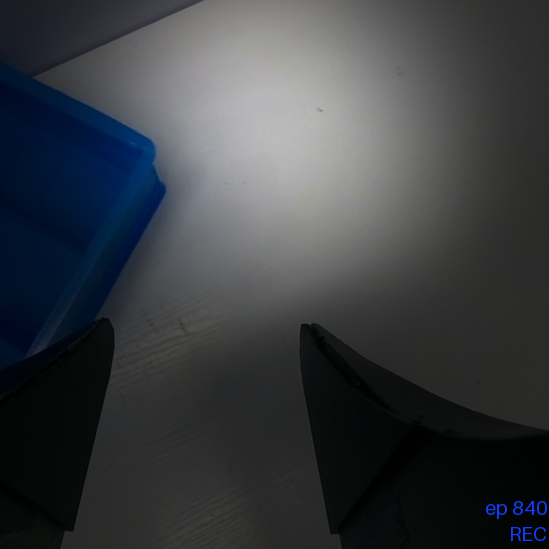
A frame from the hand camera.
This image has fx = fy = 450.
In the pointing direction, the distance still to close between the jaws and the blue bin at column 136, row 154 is 190 millimeters.
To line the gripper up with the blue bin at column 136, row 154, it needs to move 58 millimeters to the left.
